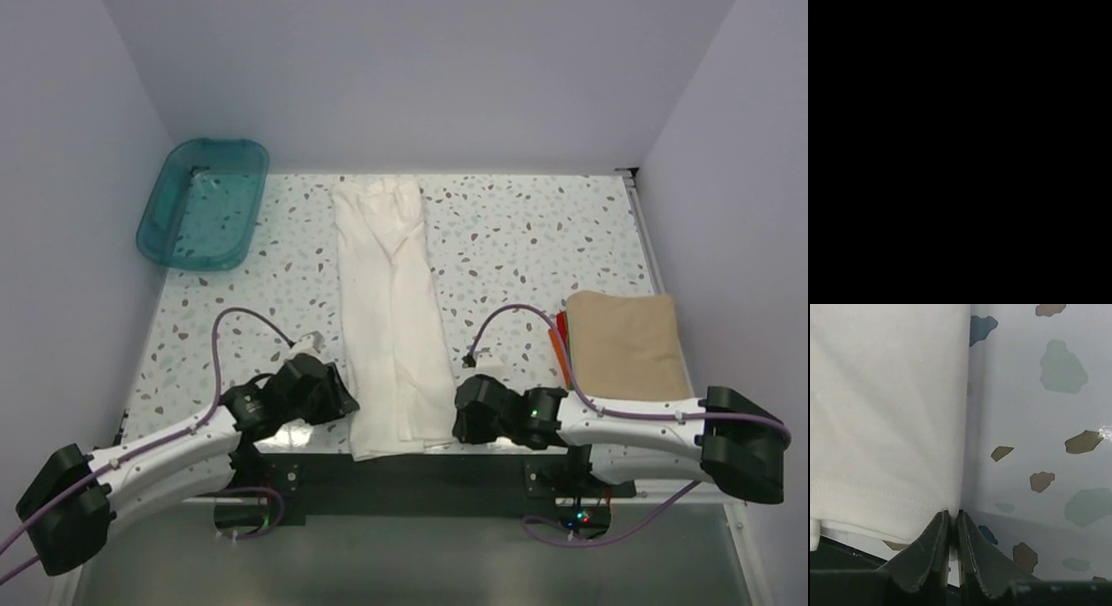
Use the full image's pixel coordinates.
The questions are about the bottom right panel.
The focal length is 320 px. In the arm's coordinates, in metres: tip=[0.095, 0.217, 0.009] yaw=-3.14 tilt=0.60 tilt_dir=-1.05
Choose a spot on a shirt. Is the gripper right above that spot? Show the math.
Shirt: at (852, 405)
Where the gripper would land: (953, 520)
Error right in the image ≈ -0.045 m
Error up in the image ≈ 0.052 m
Image right, in the arm's axes = (cos(yaw), sin(yaw)) = (cos(-3.14), sin(-3.14)) = (-1.000, -0.002)
Image up, in the arm's axes = (-sin(yaw), cos(yaw)) = (0.002, -1.000)
Move = error right × image right + error up × image up = -0.045 × (-1.000, -0.002) + 0.052 × (0.002, -1.000) = (0.045, -0.052) m
New position = tip + move = (0.095, 0.217) + (0.045, -0.052) = (0.140, 0.165) m
Distance to move = √(0.045² + (-0.052)²) = 0.069 m
Lined up (within 0.02 m)? 0.069 ≥ 0.02, so no
